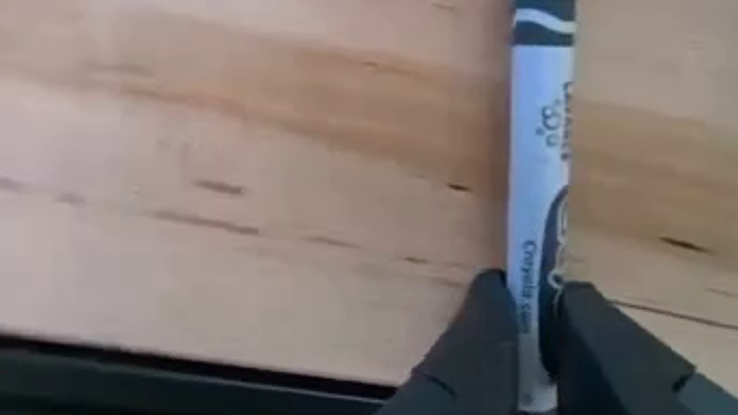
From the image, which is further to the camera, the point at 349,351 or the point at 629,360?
the point at 349,351

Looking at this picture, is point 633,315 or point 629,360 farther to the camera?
point 633,315

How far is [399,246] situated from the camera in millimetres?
101

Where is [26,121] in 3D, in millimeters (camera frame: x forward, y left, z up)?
(99, 44, 11)

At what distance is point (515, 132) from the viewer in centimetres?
9.1

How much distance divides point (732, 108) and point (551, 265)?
35 mm

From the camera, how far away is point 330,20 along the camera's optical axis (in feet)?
0.307

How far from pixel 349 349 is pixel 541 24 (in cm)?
5.4

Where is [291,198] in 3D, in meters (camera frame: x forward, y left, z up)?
(0.100, 0.010, 0.001)

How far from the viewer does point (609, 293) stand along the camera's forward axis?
10.3cm

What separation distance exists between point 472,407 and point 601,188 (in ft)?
0.149

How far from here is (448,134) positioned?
0.097m

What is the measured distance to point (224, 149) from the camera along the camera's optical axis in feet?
0.324

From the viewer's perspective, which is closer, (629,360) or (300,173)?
(629,360)

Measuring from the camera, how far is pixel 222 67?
96mm

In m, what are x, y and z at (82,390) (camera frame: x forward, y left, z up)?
(0.107, 0.040, -0.026)

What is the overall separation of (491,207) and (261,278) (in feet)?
0.113

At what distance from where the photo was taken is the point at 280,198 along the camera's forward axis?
0.100 meters

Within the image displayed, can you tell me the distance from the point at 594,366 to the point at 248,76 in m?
0.057

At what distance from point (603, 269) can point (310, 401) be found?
48mm

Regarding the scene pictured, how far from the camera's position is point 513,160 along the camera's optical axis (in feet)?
0.302
